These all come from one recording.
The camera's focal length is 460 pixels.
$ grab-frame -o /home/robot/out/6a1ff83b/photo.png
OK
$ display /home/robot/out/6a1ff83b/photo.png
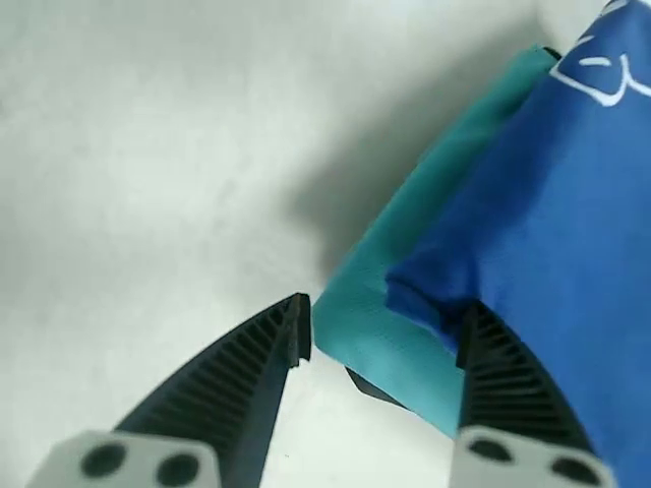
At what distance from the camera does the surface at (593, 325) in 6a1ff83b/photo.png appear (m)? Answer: 0.152
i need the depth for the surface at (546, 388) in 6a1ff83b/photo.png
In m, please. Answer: 0.090
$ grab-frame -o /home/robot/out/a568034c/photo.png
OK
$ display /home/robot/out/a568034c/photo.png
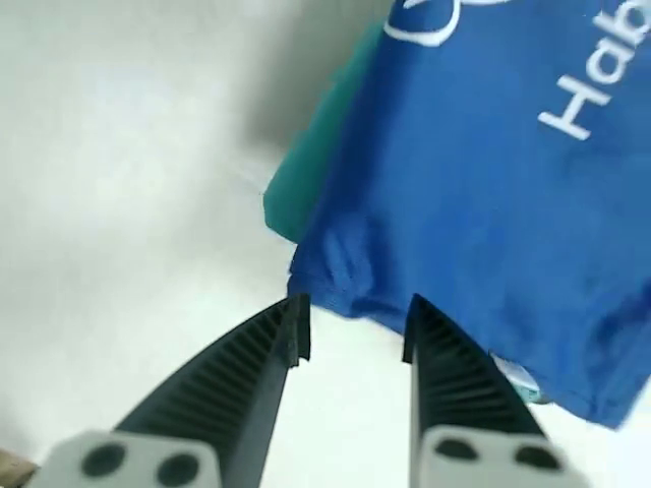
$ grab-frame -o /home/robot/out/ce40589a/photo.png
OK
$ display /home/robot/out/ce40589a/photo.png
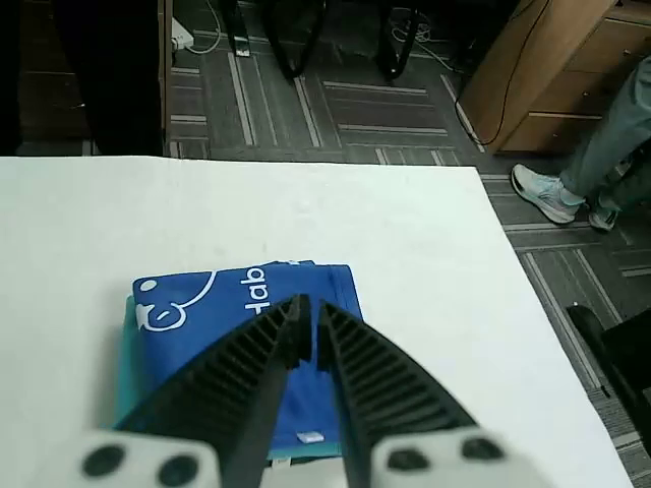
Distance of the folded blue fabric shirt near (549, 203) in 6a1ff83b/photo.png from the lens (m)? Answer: 0.140
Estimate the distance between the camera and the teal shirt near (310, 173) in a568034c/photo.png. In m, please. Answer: 0.169
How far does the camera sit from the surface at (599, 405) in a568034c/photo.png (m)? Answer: 0.201
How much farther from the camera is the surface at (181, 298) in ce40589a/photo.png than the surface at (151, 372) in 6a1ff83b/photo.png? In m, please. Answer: 0.117
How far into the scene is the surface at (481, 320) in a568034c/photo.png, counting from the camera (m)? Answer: 0.177
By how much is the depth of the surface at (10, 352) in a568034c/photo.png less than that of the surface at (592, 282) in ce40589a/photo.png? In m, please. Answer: 1.188
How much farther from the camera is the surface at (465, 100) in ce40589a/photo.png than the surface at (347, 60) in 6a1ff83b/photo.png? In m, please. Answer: 1.520
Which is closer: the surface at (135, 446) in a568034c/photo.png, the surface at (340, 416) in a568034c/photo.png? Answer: surface at (135, 446) in a568034c/photo.png
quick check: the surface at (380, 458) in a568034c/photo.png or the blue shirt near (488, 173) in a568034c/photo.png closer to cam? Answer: blue shirt near (488, 173) in a568034c/photo.png
